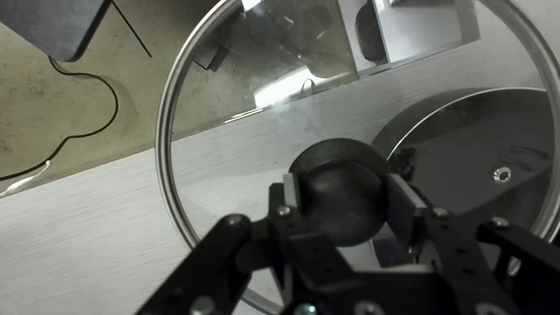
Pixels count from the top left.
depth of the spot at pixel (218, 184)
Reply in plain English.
The estimated depth of the spot at pixel (218, 184) from the camera is 42.6 centimeters.
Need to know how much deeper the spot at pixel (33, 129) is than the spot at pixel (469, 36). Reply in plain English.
The spot at pixel (33, 129) sits deeper in the scene than the spot at pixel (469, 36), by 94.5 centimeters.
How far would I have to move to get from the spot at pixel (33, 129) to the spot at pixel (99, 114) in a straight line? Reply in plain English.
Straight-line distance, the spot at pixel (33, 129) to the spot at pixel (99, 114): 29.8 centimeters.
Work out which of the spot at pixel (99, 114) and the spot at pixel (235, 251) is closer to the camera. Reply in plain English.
From the camera's viewpoint, the closer of the spot at pixel (99, 114) and the spot at pixel (235, 251) is the spot at pixel (235, 251).
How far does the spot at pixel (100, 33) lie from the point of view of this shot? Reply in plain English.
Looking through the camera, the spot at pixel (100, 33) is about 123.8 centimeters away.
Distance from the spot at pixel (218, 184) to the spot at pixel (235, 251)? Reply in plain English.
The distance of the spot at pixel (235, 251) from the spot at pixel (218, 184) is about 33.1 centimeters.
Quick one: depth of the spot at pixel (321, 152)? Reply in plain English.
Looking through the camera, the spot at pixel (321, 152) is about 17.0 centimeters away.
